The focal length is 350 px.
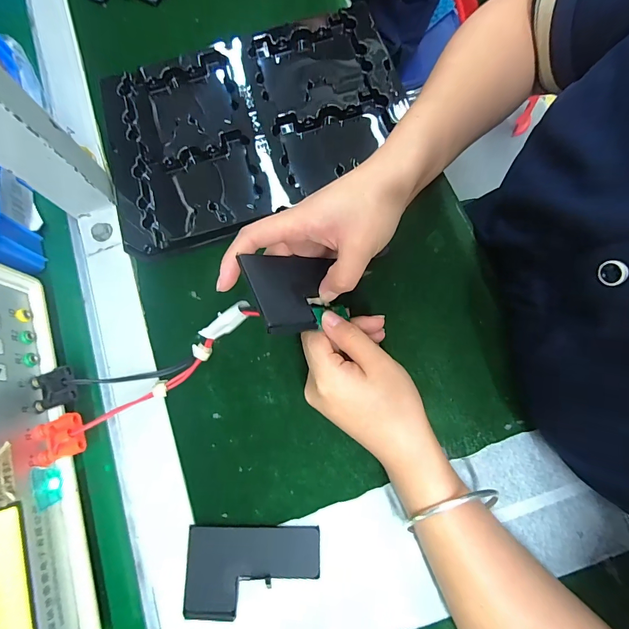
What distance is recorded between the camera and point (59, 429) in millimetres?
253

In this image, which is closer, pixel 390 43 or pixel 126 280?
pixel 126 280

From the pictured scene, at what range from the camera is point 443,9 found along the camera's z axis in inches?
30.84

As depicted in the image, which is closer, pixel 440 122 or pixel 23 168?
pixel 440 122

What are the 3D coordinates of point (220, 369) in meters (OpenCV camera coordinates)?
(-0.079, 0.046, 0.292)

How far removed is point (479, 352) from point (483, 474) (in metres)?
0.092

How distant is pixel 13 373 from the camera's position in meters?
0.256

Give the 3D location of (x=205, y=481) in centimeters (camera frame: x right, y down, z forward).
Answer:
(-8.7, 13.3, 27.6)

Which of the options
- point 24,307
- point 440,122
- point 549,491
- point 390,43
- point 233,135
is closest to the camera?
point 440,122

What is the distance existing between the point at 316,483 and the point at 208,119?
1.157 ft

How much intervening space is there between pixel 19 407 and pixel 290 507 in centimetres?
21.1

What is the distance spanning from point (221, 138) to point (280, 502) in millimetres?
330

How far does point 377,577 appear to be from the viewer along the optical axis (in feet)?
0.906

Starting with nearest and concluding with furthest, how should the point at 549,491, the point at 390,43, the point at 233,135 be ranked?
the point at 549,491 → the point at 233,135 → the point at 390,43

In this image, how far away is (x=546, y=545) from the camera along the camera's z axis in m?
0.247

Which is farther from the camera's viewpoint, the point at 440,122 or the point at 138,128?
the point at 138,128

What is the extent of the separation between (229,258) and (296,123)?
0.196 metres

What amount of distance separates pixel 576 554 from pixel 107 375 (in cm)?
38.3

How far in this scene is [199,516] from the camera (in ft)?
0.882

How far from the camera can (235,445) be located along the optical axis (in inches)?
11.00

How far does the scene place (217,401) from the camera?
11.34 inches

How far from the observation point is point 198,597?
251 millimetres

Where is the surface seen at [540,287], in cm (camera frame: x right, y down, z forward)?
(14.3, -1.7, 22.0)
